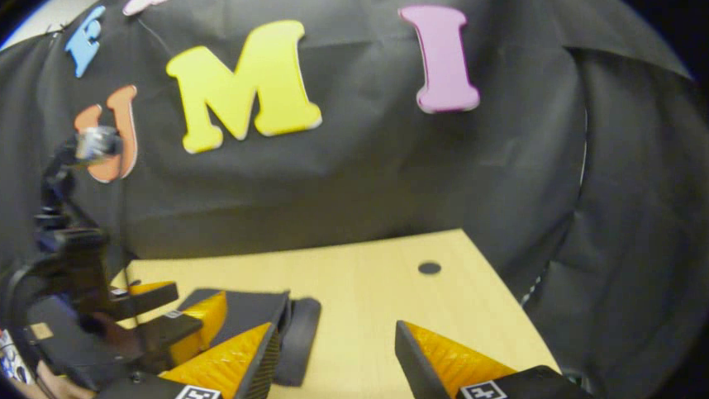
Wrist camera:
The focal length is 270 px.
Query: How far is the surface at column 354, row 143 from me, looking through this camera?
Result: 592 millimetres.
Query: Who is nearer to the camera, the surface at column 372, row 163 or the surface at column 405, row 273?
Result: The surface at column 405, row 273.
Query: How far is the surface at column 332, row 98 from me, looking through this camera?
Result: 561 millimetres.
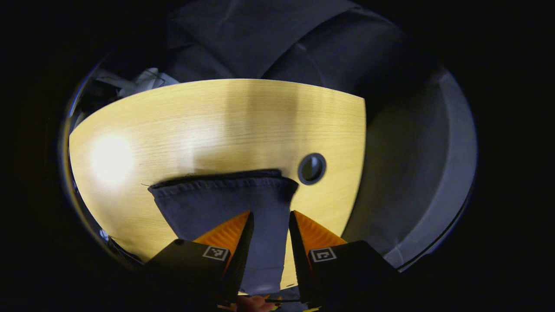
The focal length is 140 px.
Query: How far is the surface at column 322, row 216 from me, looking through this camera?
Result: 265 millimetres.
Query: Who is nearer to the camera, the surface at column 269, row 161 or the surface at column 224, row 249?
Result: The surface at column 224, row 249.
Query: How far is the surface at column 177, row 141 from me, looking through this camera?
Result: 135 millimetres.
